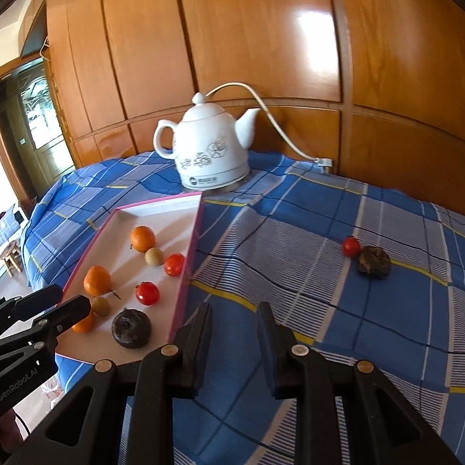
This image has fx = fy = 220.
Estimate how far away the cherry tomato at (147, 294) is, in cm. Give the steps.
True size ≈ 2.8 cm
Endpoints: (139, 284), (155, 303)
Apparent size = √((155 - 139)² + (303 - 284)²) = 25 px
Depth = focal length × true size / apparent size = 220 × 2.8 / 25 = 24.6 cm
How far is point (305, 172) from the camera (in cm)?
43.9
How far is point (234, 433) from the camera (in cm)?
13.5
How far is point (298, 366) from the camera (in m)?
0.070
